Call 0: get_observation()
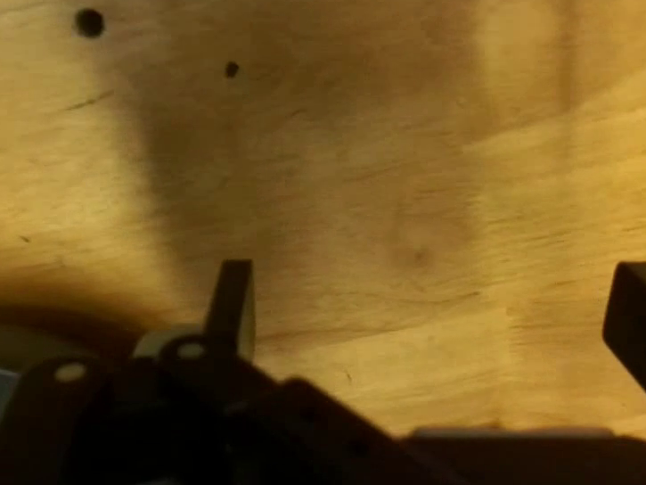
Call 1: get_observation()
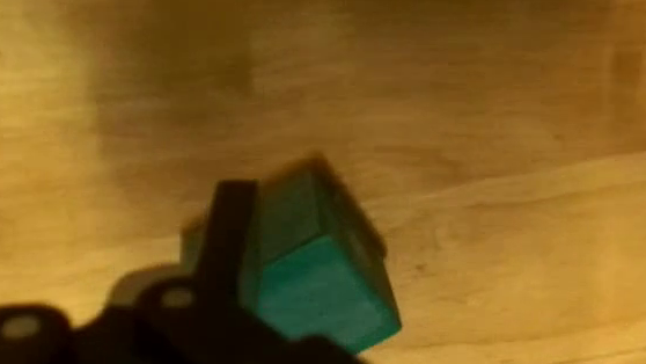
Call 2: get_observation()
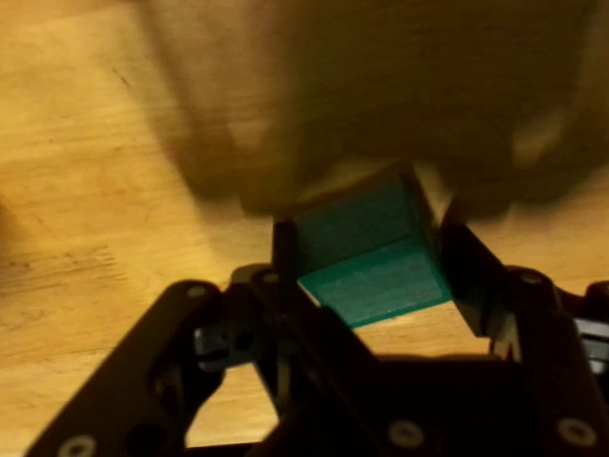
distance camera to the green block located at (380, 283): 143 mm
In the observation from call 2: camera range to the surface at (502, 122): 133 mm
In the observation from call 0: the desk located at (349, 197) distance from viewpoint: 251 mm
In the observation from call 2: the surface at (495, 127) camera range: 134 mm
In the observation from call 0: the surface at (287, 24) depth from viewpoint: 227 mm
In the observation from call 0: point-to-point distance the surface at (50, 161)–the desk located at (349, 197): 110 mm
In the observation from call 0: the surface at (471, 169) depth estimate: 252 mm
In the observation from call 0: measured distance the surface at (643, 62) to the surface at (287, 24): 132 mm
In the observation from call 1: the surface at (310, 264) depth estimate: 175 mm
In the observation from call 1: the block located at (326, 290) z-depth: 178 mm
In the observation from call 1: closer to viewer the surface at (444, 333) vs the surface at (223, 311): the surface at (223, 311)
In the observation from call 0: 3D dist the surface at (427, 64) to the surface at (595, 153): 77 mm
